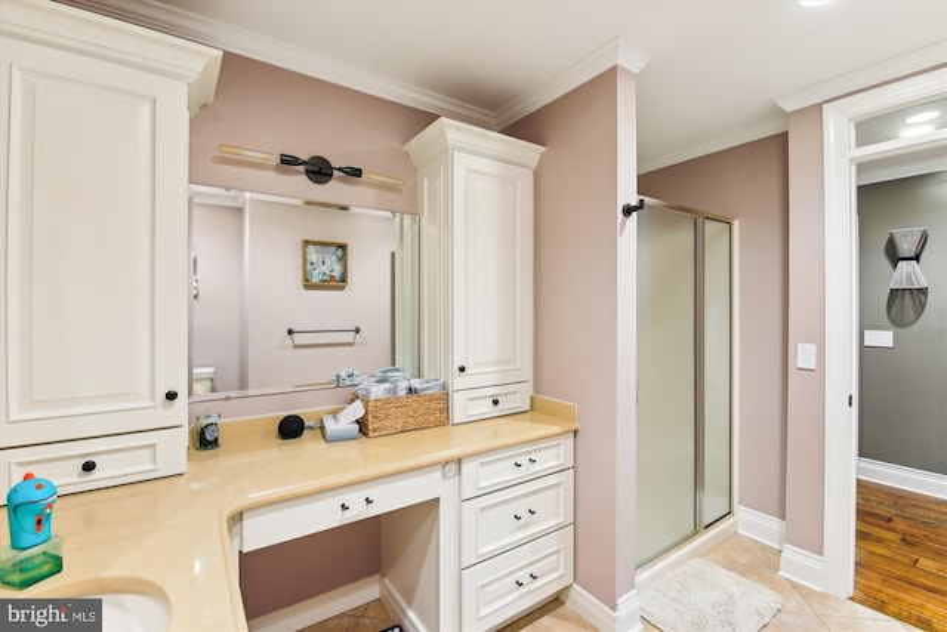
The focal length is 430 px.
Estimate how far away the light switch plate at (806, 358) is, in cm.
221.9
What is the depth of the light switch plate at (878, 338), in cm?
340.6
